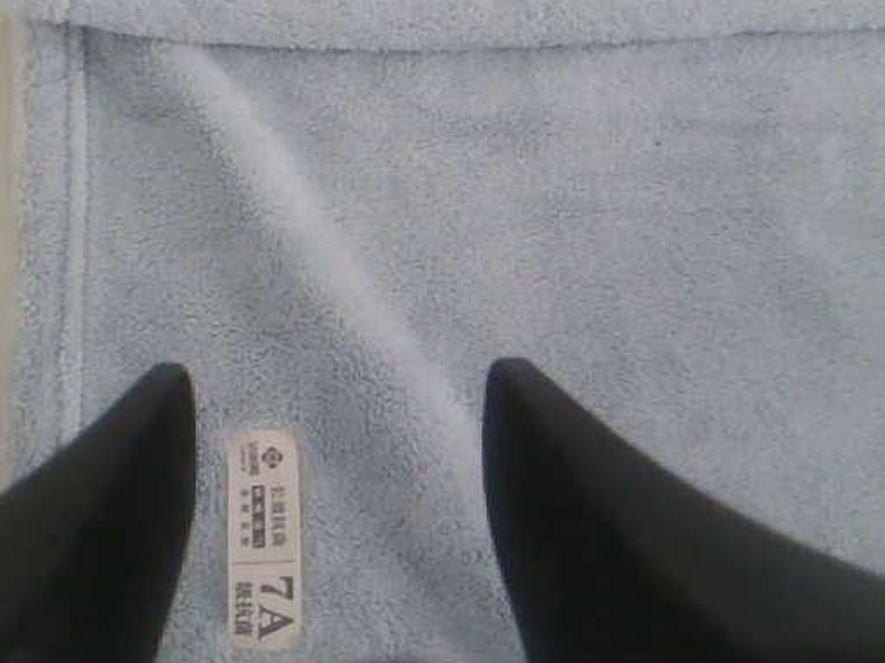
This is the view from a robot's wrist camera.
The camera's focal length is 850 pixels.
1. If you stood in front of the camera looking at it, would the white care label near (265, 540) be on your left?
No.
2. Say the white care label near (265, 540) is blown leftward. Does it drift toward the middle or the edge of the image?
The edge.
